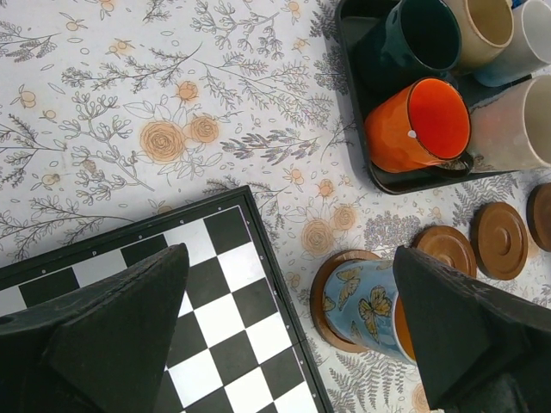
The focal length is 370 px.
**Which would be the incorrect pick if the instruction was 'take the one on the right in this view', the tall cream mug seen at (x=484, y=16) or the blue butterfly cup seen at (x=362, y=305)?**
The blue butterfly cup

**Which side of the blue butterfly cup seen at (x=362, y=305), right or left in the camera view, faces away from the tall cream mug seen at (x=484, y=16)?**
Left

